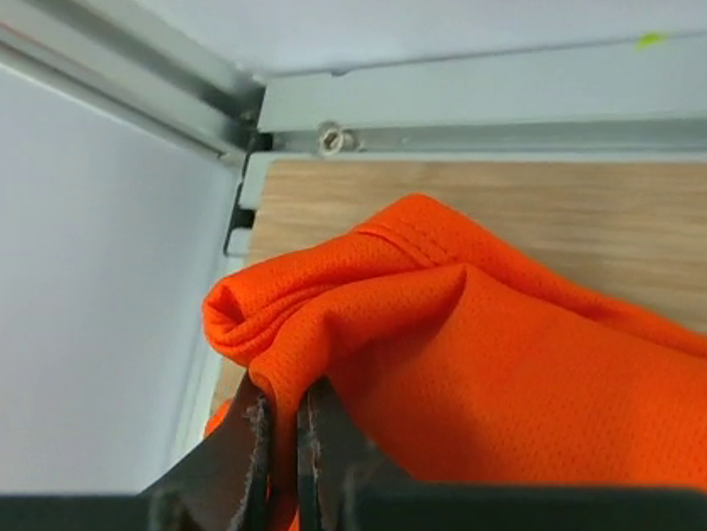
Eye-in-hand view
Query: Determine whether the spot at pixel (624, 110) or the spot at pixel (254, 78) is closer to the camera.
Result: spot at pixel (624, 110)
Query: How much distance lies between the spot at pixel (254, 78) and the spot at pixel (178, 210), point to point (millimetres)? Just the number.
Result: 61
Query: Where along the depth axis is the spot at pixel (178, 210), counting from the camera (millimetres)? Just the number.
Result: 272
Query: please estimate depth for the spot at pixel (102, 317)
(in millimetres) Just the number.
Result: 251
